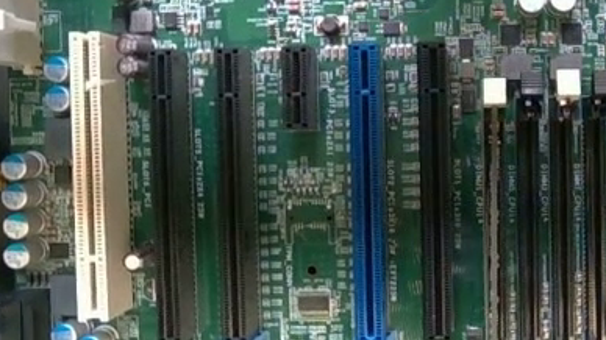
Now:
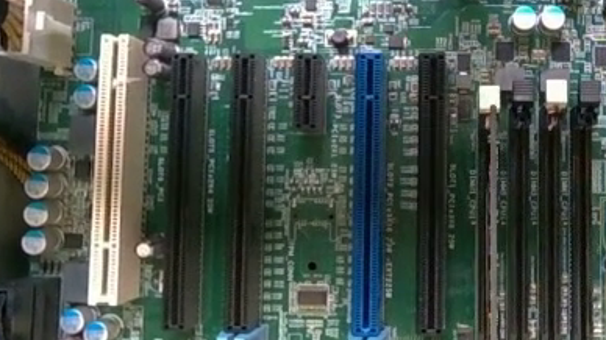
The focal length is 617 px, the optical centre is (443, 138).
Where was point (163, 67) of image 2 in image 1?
[139, 65]
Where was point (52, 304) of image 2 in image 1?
[41, 319]
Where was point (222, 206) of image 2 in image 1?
[213, 211]
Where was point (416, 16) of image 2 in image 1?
out of view
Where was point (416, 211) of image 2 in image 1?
[419, 210]
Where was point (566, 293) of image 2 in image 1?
[580, 292]
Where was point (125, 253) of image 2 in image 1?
[113, 264]
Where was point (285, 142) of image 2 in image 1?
[276, 141]
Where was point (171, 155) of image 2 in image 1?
[154, 158]
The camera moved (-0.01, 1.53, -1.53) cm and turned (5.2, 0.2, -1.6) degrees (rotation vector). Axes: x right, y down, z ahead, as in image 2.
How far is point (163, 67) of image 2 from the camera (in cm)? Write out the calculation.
Same point in image 1: (139, 65)
Lens distortion: small
Corrected for the turn = (139, 65) rotated by (-5.2, -0.2, 1.6) degrees = (140, 113)
Disparity in y = 113 - 67 = 46 px
Pixels from centre = 113 - 138 = -25 px
Depth = (focal length * move down - pixels from centre * move ahead) / disparity = (617 * 1.53 - (-25) * (-1.53)) / 46 = (944.01 - 38.25) / 46 = 905.76 / 46 = 19.7 cm
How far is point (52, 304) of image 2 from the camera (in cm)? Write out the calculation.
Same point in image 1: (41, 319)
Lens distortion: too large to triangulate
Depth ≈ 19.9 cm
